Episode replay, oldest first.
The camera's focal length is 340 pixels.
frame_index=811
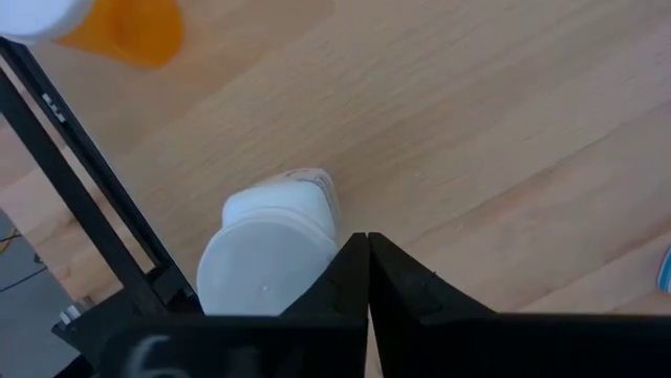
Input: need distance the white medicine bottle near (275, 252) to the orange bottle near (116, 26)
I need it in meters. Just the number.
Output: 0.106
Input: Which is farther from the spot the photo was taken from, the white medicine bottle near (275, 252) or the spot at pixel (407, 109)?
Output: spot at pixel (407, 109)
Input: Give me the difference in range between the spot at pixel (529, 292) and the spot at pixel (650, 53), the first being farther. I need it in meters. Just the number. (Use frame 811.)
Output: 0.177
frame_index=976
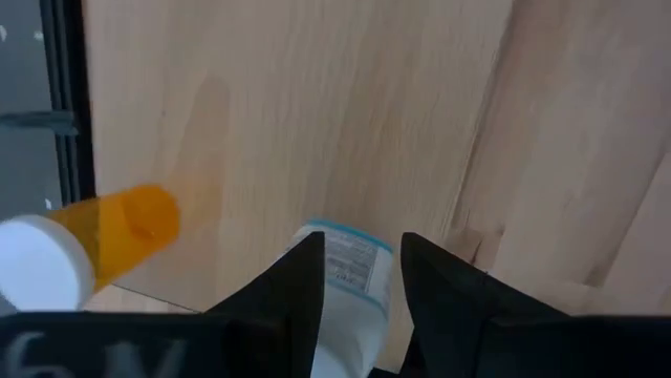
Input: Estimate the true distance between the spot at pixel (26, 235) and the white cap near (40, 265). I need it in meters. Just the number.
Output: 0.012
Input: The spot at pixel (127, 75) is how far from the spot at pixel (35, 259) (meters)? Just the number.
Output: 0.096
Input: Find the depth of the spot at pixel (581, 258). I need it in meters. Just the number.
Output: 0.295
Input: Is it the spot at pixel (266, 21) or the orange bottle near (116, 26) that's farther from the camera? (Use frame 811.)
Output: spot at pixel (266, 21)
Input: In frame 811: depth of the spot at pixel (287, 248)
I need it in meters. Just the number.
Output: 0.097
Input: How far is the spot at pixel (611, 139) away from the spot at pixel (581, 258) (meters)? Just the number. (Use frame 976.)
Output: 0.104
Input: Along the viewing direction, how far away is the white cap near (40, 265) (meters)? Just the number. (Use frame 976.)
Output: 0.131
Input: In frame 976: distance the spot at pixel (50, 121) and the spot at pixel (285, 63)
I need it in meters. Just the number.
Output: 0.319
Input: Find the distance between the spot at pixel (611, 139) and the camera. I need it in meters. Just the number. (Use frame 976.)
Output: 0.264
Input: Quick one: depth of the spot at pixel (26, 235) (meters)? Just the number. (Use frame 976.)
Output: 0.129
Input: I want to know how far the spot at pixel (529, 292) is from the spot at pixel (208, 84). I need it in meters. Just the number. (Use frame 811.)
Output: 0.337
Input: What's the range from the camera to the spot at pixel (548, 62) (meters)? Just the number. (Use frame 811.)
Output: 0.157
